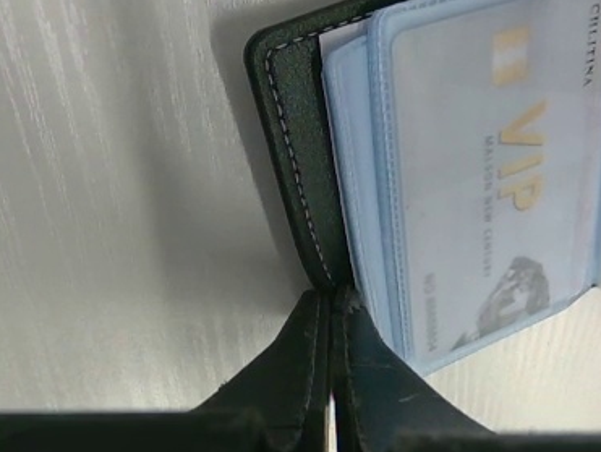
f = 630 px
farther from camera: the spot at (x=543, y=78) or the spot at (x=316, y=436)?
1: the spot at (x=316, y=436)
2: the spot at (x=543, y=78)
2
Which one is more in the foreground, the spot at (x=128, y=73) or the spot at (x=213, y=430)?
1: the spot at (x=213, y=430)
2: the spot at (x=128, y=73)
1
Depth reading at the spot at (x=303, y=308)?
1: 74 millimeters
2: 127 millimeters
2
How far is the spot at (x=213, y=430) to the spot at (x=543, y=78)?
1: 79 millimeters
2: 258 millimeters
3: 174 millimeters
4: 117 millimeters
4
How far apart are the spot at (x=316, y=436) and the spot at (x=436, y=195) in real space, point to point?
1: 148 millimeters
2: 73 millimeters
2
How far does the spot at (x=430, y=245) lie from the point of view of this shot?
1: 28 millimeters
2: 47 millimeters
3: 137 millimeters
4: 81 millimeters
3
